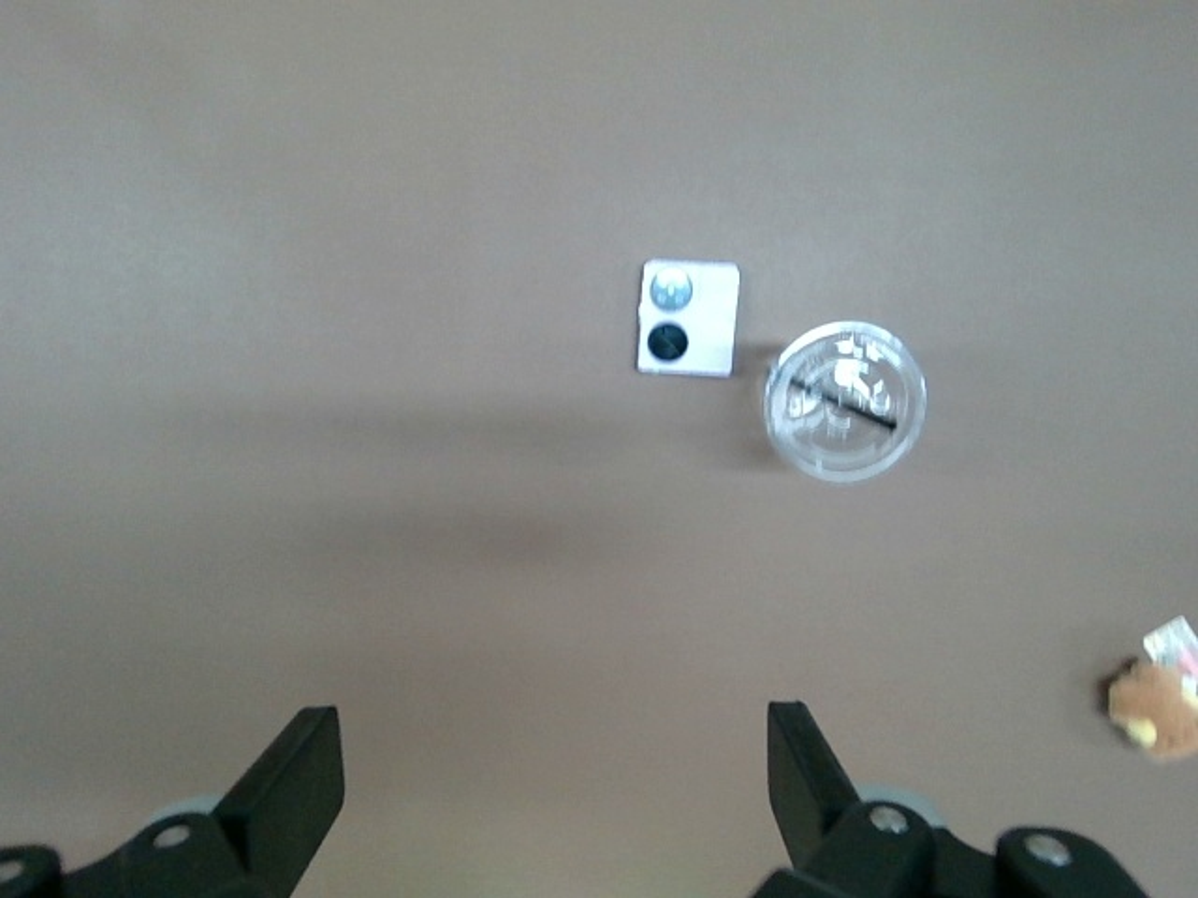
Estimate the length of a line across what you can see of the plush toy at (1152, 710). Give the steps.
Physical span ≈ 7.1 cm
Endpoints: (1152, 665), (1152, 754)
Span in pixels = 754 − 665 = 89 px
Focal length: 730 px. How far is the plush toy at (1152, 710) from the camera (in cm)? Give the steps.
Depth = focal length × physical span ÷ span in pixels = 730 × 7.1 ÷ 89 = 58.2 cm
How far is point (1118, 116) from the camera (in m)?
0.532
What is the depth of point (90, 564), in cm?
64.0
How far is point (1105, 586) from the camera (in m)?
0.593
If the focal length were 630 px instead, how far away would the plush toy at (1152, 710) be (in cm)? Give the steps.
Depth = focal length × physical span ÷ span in pixels = 630 × 7.1 ÷ 89 = 50.3 cm
